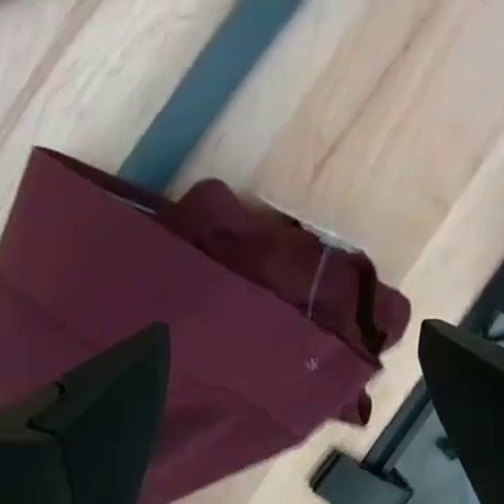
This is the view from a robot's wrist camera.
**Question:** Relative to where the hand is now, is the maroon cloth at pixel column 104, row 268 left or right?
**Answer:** left

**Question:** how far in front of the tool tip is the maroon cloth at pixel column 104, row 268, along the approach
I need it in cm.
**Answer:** 3.1 cm

